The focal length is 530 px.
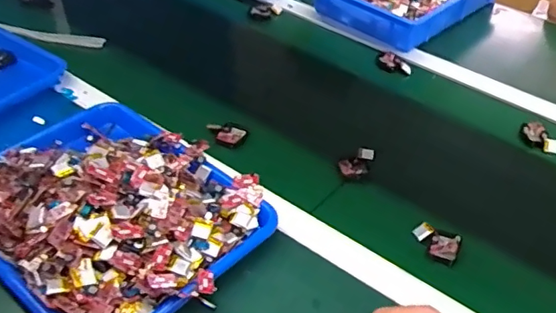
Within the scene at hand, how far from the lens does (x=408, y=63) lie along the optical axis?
0.872 meters

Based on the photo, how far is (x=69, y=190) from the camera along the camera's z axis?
1.853 ft

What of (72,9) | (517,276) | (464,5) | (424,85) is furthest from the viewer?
(72,9)

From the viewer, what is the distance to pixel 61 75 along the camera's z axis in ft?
2.724

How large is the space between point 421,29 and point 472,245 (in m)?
0.436

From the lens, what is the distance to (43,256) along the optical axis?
1.760ft

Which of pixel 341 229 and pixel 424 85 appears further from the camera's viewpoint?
pixel 424 85

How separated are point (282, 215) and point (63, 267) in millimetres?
228

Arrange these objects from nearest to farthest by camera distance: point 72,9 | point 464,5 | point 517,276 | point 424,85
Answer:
point 517,276 → point 424,85 → point 464,5 → point 72,9

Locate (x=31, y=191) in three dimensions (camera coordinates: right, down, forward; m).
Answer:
(-0.258, 0.038, 0.590)

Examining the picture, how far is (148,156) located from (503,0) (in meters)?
2.037

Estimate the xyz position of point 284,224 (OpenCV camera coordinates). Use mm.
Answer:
(7, 77, 597)

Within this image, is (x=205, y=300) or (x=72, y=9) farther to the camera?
(x=72, y=9)

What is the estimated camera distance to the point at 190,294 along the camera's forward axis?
51.2cm

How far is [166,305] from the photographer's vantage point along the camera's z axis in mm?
510

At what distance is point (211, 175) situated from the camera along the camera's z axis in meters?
0.640

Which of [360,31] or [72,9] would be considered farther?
[72,9]

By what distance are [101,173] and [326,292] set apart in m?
0.271

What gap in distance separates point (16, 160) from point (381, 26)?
1.930ft

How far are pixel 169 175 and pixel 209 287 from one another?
0.496 feet

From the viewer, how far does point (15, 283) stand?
1.803 feet

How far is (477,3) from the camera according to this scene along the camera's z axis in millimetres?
1004

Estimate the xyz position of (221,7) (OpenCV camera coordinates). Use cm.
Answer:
(-9.7, -26.5, 98.9)
